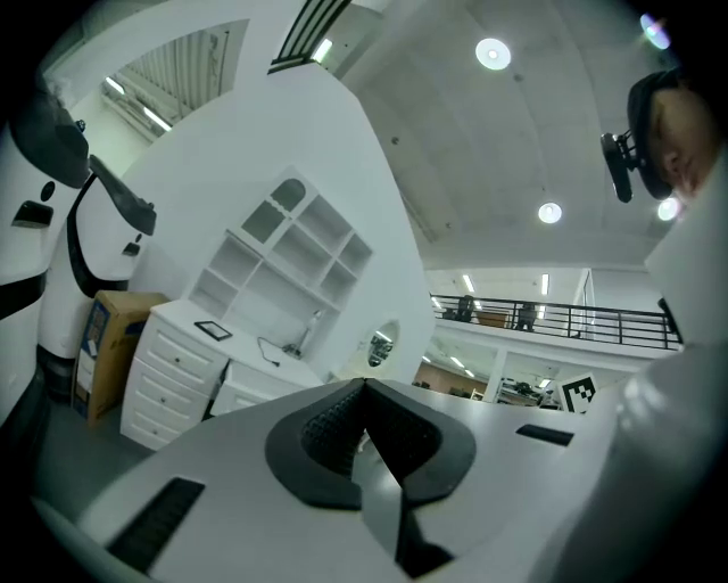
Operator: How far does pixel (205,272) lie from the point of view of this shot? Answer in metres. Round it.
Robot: 0.8
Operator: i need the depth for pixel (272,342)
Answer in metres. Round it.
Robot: 1.3
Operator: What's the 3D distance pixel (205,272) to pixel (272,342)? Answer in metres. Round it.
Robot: 0.7
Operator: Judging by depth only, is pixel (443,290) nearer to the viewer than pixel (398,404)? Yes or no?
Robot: No.
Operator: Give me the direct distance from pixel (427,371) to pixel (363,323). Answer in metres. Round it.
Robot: 5.4
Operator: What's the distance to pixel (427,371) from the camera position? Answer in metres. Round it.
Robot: 5.9
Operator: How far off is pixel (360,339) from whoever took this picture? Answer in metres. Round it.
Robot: 1.8
